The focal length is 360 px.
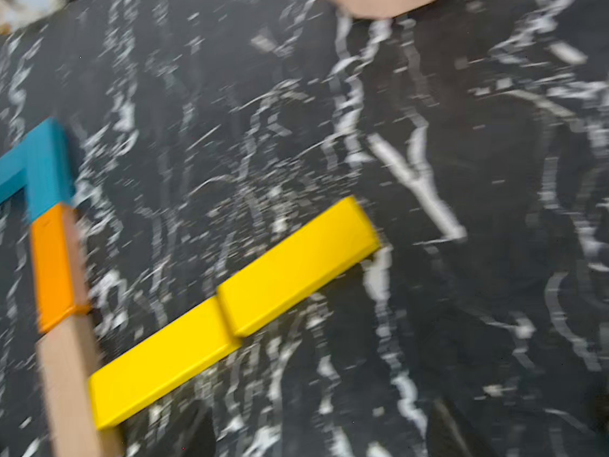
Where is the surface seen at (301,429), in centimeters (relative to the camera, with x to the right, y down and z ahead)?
(-0.1, 9.5, 19.0)

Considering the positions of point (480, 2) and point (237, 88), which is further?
point (237, 88)

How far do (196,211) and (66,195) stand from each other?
0.402 ft

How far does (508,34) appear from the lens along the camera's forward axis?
211 millimetres

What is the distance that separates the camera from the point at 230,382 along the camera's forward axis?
21.2 centimetres

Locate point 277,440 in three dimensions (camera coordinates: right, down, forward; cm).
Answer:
(-1.3, 10.1, 19.3)

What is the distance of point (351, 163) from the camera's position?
0.224 meters

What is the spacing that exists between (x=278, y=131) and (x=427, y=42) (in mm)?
114

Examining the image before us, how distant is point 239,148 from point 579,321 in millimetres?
218

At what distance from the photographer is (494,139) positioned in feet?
0.642

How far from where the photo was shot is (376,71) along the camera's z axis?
0.776 ft

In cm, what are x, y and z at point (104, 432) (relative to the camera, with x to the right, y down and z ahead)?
(-11.3, 10.7, 21.7)

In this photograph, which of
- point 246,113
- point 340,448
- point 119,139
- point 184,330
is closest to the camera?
point 340,448

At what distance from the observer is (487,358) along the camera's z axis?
0.168 meters

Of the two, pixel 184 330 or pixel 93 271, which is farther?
pixel 93 271

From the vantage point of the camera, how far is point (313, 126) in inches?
9.51

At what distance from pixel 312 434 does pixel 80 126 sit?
0.310 meters

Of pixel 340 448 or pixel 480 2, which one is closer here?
pixel 340 448

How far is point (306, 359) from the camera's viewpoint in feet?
0.656

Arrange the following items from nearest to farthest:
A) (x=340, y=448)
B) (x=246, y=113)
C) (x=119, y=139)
1. (x=340, y=448)
2. (x=246, y=113)
3. (x=119, y=139)

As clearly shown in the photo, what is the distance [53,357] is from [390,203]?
0.231m

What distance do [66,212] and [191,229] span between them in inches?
4.45

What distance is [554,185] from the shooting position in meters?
0.178
